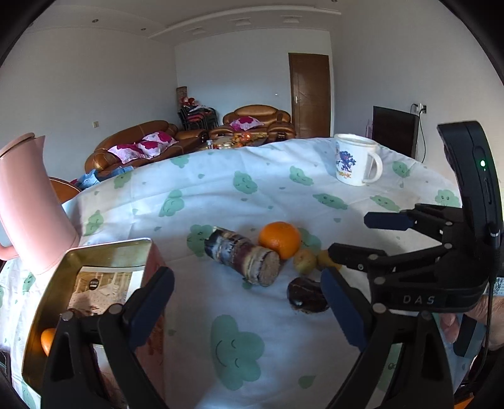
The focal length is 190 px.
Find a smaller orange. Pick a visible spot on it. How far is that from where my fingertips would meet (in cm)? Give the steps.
Where the fingertips would meet: at (246, 265), depth ≈ 13.1 cm
Smaller orange: at (280, 238), depth ≈ 19.7 cm
Forward = object depth - fingertip depth = 19.7 - 13.1 = 6.6 cm
Right of the fingertips ≈ 3.6 cm
Down from the fingertips ≈ -1.1 cm
Straight-line distance = √(forward² + right² + down²) = √(6.6² + 3.6² + (-1.1)²) = 7.6 cm
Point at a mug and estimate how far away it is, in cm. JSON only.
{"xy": [356, 152], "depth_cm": 31.6}
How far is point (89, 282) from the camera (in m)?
0.180
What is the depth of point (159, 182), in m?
0.349
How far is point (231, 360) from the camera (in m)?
0.120
